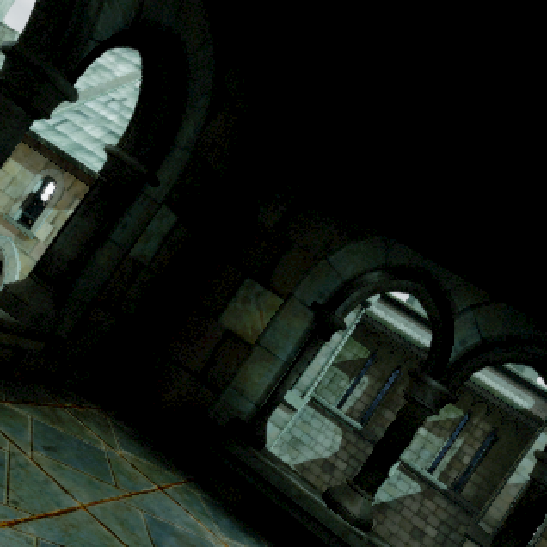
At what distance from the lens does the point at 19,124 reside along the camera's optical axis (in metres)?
2.57

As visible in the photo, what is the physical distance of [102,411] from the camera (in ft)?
13.0

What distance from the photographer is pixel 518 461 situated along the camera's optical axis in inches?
672

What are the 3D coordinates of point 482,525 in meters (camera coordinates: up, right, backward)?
(-8.02, 6.61, -16.76)

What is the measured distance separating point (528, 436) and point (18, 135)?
61.5ft

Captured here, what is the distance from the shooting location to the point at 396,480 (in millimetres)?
17933

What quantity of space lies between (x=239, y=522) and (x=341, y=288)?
5.90ft

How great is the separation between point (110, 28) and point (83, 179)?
1632 centimetres

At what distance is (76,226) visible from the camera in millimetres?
3372

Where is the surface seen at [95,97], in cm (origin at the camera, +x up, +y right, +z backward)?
(640, -661, -2108)

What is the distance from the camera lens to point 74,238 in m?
3.37

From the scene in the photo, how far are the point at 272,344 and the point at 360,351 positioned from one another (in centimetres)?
1590

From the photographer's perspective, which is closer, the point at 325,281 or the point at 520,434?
the point at 325,281

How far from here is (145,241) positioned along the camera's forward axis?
12.5 feet

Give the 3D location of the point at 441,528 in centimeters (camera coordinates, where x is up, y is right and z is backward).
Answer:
(-835, 545, -1720)

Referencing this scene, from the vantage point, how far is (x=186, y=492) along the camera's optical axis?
137 inches

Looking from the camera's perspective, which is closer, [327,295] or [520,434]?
[327,295]

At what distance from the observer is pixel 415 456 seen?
18115 mm

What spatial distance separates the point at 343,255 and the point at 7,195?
17538 mm

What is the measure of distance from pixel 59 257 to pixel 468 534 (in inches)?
674
